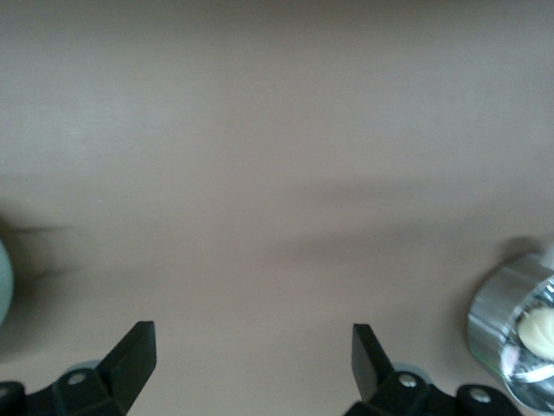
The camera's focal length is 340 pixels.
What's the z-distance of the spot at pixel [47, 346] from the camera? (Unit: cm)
Approx. 49.3 cm.

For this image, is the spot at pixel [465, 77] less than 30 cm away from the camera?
No.

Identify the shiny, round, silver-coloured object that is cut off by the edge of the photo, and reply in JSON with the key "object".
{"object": "metal container"}

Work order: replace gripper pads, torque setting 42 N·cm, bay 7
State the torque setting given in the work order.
42 N·cm

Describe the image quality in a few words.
Soft, slightly grainy and dim

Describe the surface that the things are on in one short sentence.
It is a plain, pale greyish-beige surface with a slight sheen.

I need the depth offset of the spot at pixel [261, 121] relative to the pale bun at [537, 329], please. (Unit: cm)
Approx. -7.6 cm.

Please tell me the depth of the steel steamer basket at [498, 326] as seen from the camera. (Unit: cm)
Approx. 49.7 cm.

